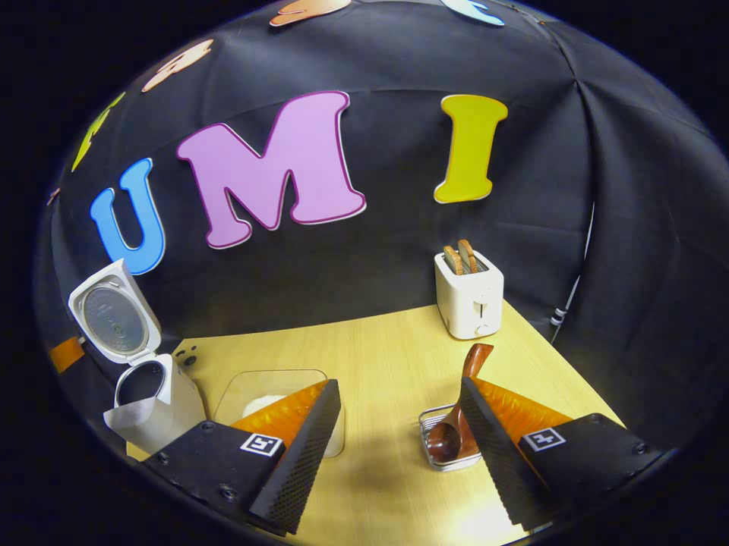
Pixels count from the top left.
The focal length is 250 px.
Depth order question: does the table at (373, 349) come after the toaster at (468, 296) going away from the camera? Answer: Yes.
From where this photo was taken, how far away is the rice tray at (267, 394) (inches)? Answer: 16.4 inches.
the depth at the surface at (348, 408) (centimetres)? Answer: 39.6 centimetres.
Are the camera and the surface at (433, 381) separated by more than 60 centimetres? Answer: No.
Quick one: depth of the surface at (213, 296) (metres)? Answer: 0.574 metres.
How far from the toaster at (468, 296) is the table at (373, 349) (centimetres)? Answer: 26.2 centimetres.
